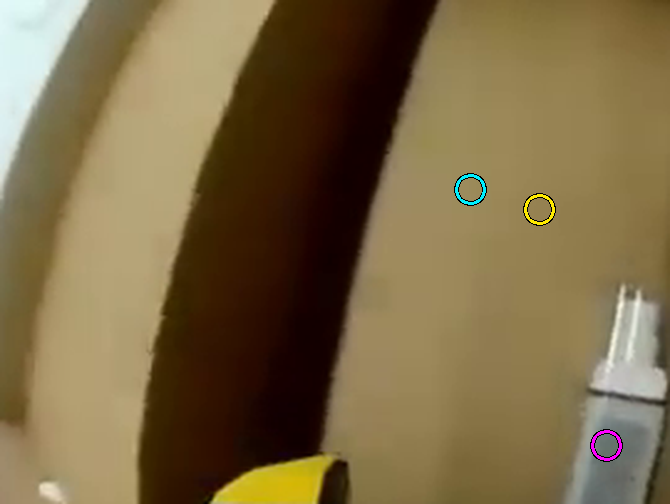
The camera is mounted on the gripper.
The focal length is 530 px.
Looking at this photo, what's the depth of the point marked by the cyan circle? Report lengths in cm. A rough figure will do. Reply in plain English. Somewhere near 21 cm.
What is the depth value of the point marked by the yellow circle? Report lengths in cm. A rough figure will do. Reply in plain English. Looks like 20 cm.
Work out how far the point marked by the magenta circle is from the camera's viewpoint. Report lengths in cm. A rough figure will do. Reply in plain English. The camera is 15 cm from the point marked by the magenta circle.
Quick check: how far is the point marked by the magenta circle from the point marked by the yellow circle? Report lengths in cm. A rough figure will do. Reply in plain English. Somewhere around 10 cm.
